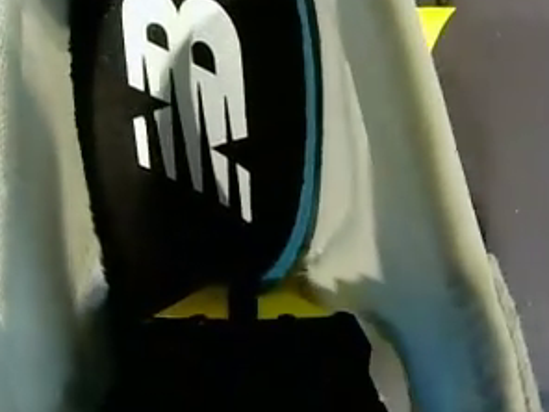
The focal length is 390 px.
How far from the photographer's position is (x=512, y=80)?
0.12 meters

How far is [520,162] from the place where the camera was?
4.91 inches

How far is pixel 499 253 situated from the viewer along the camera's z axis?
13.4 cm

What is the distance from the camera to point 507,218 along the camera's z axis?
0.427 feet

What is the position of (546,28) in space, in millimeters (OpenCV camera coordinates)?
(106, -60, 111)

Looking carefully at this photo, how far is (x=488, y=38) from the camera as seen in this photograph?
0.373 feet

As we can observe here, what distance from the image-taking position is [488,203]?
12.9 cm

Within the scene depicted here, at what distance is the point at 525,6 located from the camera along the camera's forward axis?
110 mm

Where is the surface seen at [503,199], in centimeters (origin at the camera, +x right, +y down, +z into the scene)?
(8.5, 0.1, 12.8)

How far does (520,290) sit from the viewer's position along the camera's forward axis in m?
0.14

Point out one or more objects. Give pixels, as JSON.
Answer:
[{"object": "black insole", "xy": [191, 103]}]
